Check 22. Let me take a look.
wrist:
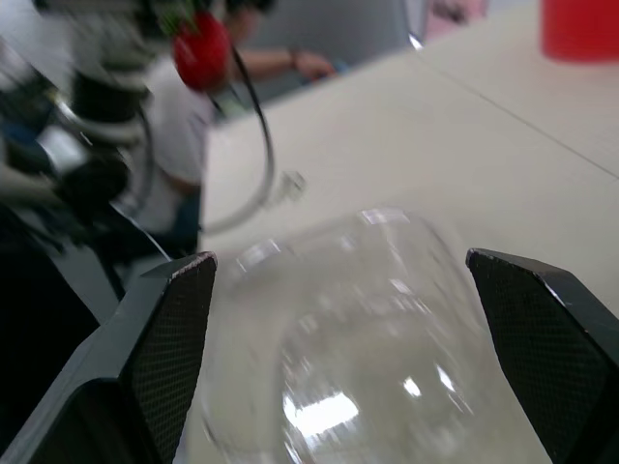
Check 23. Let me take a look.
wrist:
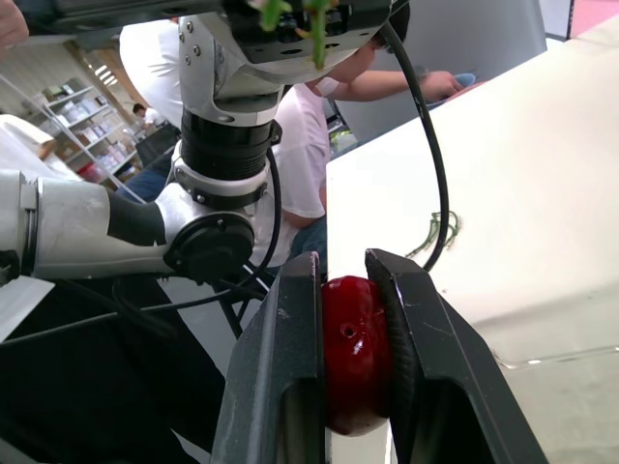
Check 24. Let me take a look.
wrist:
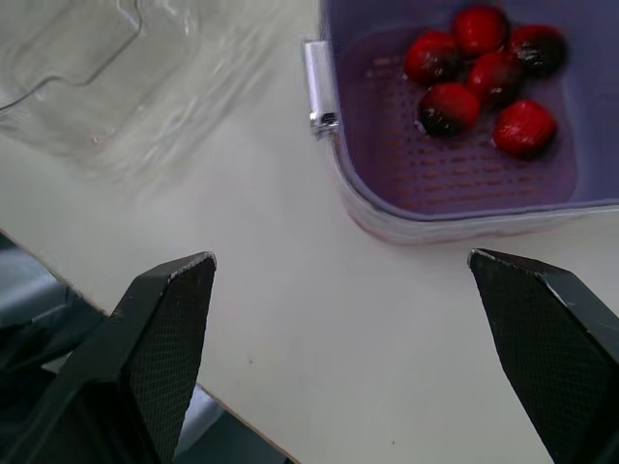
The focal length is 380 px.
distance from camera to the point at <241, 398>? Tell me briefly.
The point at <241, 398> sits about 21.5 centimeters away.
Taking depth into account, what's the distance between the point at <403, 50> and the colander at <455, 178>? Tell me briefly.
I get 8.6 centimeters.
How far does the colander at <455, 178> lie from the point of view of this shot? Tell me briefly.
Approximately 21.8 centimeters.
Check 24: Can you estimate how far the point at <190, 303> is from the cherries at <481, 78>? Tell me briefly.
It's about 21.0 centimeters.
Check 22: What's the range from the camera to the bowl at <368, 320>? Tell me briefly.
About 28.9 centimeters.
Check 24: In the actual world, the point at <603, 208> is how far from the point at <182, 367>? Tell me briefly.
It comes to 16.3 centimeters.
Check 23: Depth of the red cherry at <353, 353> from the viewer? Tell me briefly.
About 6.8 centimeters from the camera.
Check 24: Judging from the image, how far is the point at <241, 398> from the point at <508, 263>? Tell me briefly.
17.8 centimeters
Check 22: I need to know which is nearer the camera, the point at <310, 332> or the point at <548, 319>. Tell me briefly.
It's the point at <548, 319>.
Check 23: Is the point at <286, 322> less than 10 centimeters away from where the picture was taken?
Yes
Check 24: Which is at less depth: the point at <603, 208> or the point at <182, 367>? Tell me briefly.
The point at <182, 367> sits closer.
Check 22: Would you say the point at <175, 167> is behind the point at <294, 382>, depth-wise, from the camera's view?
Yes
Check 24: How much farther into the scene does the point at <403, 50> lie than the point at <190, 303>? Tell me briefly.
The point at <403, 50> sits 15.2 centimeters further back.
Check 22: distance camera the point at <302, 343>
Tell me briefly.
I'd say 29.2 centimeters.
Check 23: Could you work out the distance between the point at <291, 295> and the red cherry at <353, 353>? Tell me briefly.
Close to 1.5 centimeters.
